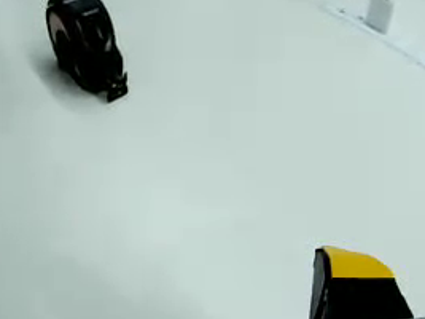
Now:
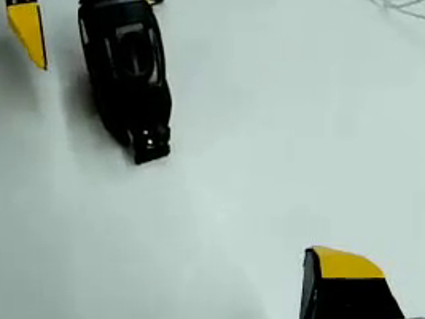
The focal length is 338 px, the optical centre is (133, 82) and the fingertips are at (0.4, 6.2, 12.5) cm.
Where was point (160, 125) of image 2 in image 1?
[117, 74]
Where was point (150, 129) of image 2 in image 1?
[111, 79]
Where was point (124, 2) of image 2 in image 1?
out of view
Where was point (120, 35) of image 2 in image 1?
[86, 17]
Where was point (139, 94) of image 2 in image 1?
[99, 58]
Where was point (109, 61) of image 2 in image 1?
[80, 35]
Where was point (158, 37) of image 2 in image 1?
[107, 17]
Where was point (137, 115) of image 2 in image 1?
[102, 69]
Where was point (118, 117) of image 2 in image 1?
[89, 73]
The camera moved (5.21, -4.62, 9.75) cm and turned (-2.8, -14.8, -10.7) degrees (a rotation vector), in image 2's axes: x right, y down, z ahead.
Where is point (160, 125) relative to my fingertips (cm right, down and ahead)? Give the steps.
In image 1: (117, 74)
Lens distortion: small
Corrected for the turn = (117, 74) rotated by (2.8, 14.8, 10.7) degrees = (208, 62)
Disparity in y = 62 - 125 = -63 px
Pixels from centre = 62 - 82 = -20 px
Depth = (focal length * move down - pixels from centre * move ahead) / disparity = (338 * (-4.62) - (-20) * 9.75) / (-63) = (-1561.56 - (-195)) / (-63) = -1366.56 / (-63) = 21.7 cm
Right of the camera = (x - centre x) * depth / focal length = (160 - 133) * 21.7 / 338 = 1.7 cm
Down from the camera = (y - centre y) * depth / focal length = (125 - 82) * 21.7 / 338 = 2.8 cm
From the fingertips = (right, down, depth) - fingertips = (1.7, 2.8, 21.7) - (0.4, 6.2, 12.5) = (1.3, -3.4, 9.2) cm
Between the fingers? no
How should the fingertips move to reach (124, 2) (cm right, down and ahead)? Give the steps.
In image 1: out of view, so can't triangulate
Depth: about 20.3 cm
Right of the camera = (x - centre x) * depth / focal length = (124 - 133) * 20.3 / 338 = -0.5 cm
Down from the camera = (y - centre y) * depth / focal length = (2 - 82) * 20.3 / 338 = -4.8 cm
From the fingertips = (right, down, depth) - fingertips = (-0.5, -4.8, 20.3) - (0.4, 6.2, 12.5) = (-0.9, -11.0, 7.8) cm
Between the fingers? no
